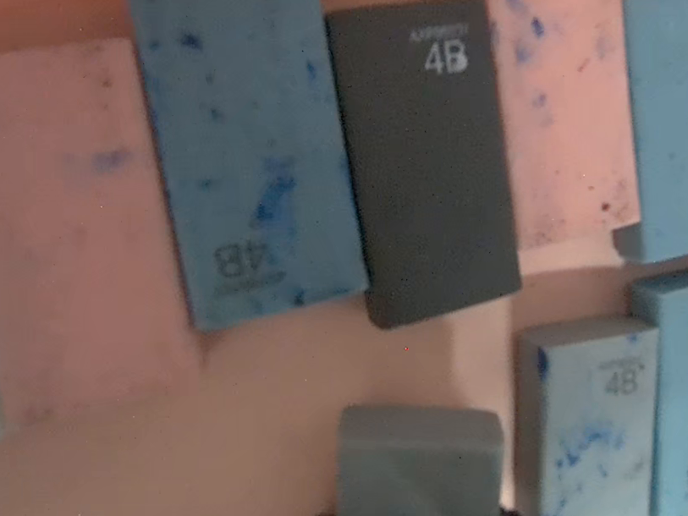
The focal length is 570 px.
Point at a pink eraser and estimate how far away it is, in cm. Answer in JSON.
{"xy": [35, 118], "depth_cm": 7.1}
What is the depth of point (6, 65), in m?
0.069
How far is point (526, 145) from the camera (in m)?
0.092
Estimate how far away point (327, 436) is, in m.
0.097
